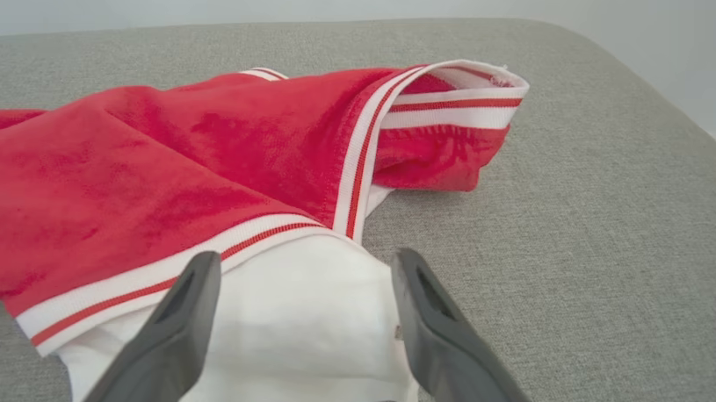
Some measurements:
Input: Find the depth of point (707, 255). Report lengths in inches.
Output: 8.8 in
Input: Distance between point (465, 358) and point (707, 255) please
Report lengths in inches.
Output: 8.4 in
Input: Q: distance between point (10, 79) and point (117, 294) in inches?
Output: 9.3 in
